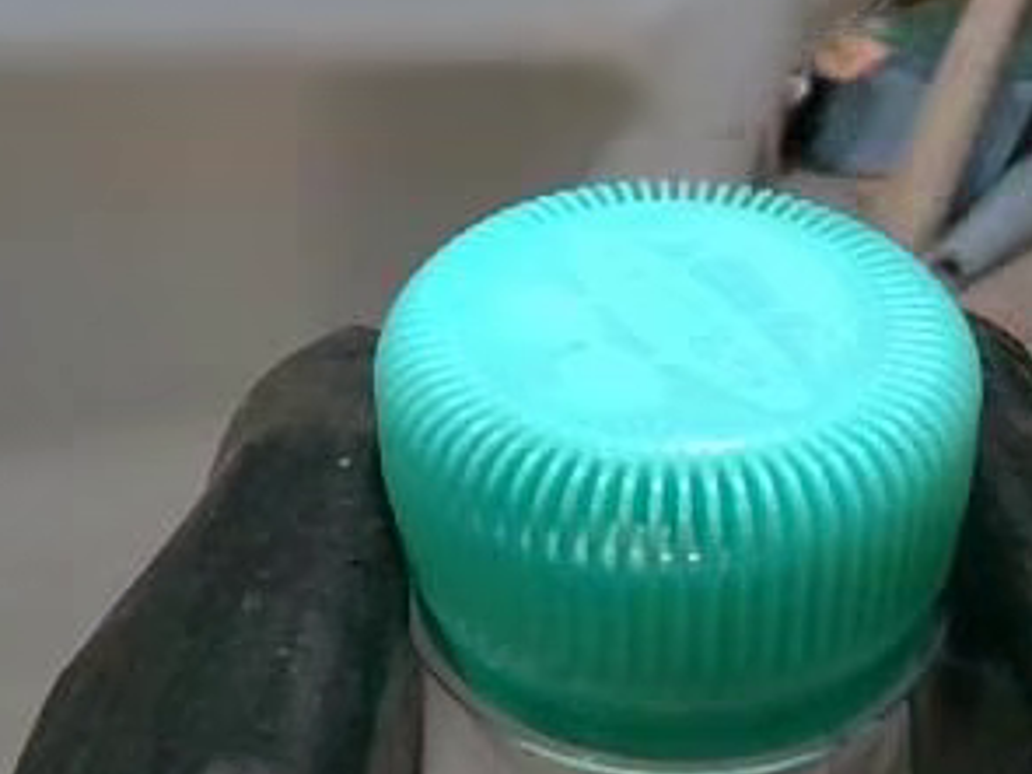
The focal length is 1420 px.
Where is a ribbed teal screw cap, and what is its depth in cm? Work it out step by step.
Pixel: (680, 411)
Edge pixels: (386, 472), (970, 472)
Size in the image = 970 - 386 = 584 px
Real size ≈ 2.9 cm
Distance from the camera = focal length · real size / size in the image = 1420 · 2.9 / 584 = 7.1 cm
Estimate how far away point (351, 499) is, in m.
0.069
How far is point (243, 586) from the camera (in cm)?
6.4
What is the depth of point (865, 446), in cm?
6.5
